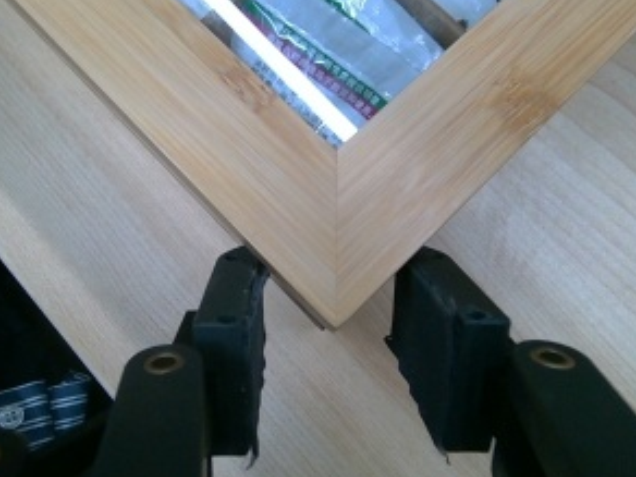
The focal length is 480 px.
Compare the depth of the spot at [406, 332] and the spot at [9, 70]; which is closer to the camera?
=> spot at [406, 332]
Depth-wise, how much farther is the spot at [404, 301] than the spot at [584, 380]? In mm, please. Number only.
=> 28
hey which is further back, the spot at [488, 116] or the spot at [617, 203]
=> spot at [617, 203]
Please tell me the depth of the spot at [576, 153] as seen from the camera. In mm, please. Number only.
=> 198
